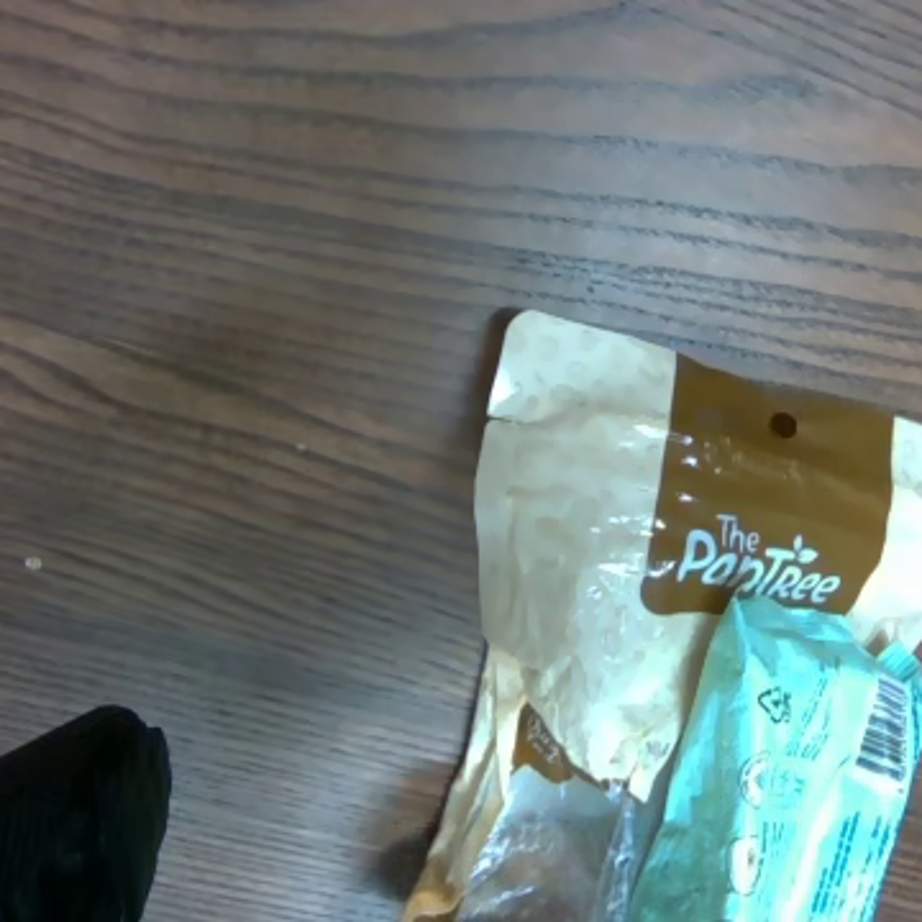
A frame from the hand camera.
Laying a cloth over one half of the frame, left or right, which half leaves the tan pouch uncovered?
Left
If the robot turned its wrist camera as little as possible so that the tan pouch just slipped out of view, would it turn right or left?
Left
